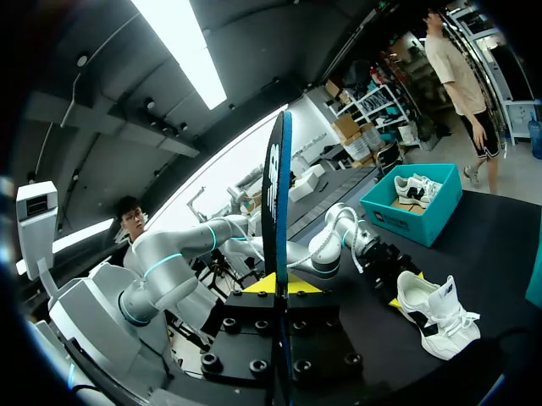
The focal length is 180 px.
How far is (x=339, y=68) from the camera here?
11.388 ft

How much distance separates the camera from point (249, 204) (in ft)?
14.361

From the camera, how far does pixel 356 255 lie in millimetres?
479

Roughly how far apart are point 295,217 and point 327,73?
14.508 feet

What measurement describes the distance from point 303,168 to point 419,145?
266.9cm

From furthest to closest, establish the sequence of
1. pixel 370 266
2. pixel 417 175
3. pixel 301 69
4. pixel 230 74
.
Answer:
pixel 301 69 > pixel 230 74 > pixel 417 175 > pixel 370 266

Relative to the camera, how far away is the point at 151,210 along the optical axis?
435.3cm

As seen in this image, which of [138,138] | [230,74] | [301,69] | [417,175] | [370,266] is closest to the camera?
[370,266]

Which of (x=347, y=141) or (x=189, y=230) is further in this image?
(x=347, y=141)

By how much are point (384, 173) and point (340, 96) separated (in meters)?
3.681

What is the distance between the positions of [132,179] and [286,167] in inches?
198.08

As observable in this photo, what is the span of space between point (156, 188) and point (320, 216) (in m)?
5.074

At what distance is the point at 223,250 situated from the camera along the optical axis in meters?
2.093

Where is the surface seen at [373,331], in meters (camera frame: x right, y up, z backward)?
(0.246, -0.332, -0.349)

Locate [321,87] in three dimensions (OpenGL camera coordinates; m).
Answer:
(1.148, 3.604, -4.331)

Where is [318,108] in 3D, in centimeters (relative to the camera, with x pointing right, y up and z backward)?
(102.1, 283.1, -441.7)

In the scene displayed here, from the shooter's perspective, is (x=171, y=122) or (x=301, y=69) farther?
(x=301, y=69)

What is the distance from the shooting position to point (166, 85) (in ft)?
5.797

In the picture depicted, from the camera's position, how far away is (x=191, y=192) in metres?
4.445

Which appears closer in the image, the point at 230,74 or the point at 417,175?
the point at 417,175

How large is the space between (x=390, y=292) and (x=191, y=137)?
503.2cm

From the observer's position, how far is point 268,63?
10.163 ft

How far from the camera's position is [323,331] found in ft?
0.206
